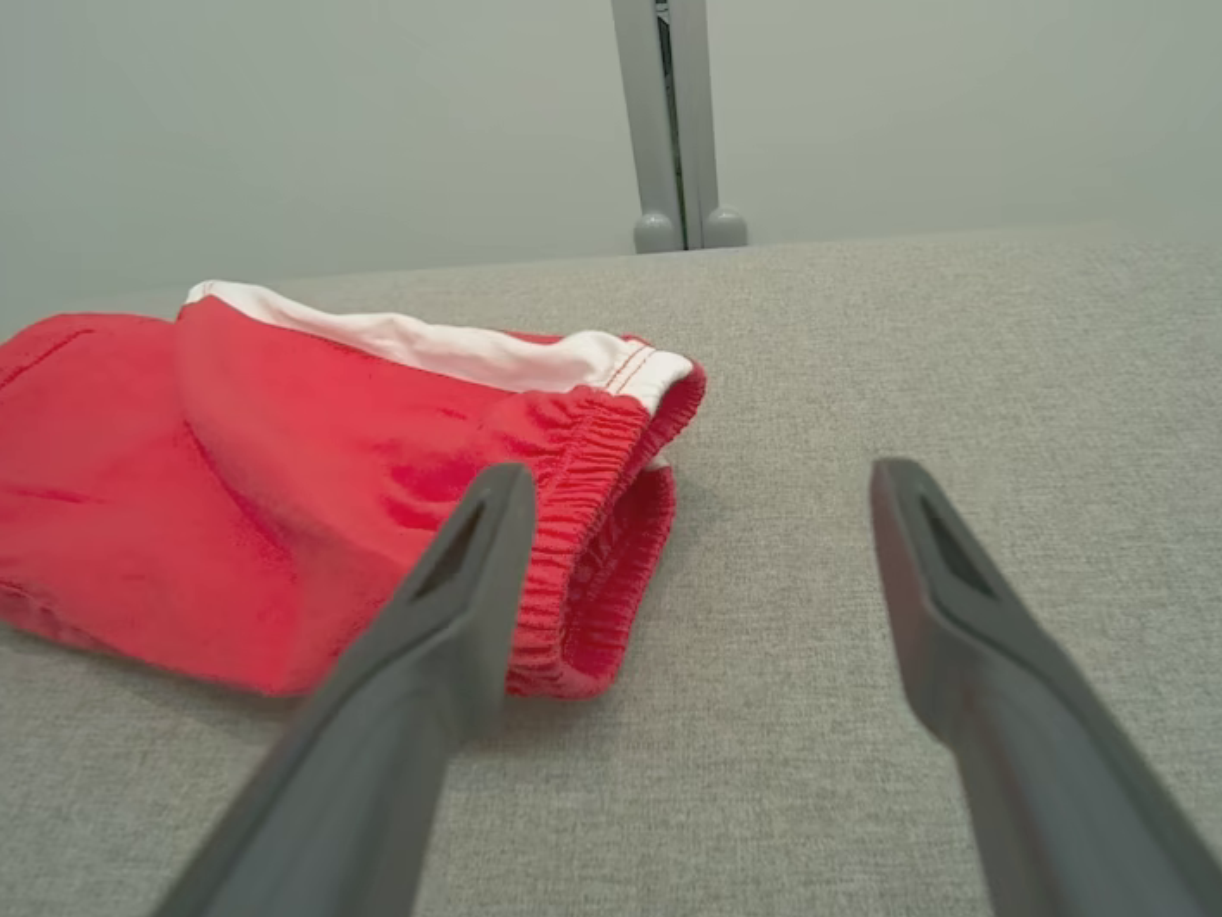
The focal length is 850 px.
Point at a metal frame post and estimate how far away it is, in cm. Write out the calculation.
Position in the image: (656, 26)
Edge pixels: (615, 29), (706, 18)
Size in the image = √((706 − 615)² + (29 − 18)²) = 92 px
Real size ≈ 7.8 cm
Distance = focal length × real size / size in the image = 850 × 7.8 / 92 = 72.1 cm
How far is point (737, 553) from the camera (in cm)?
26.2
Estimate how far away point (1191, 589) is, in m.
0.236
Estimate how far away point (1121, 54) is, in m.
0.698
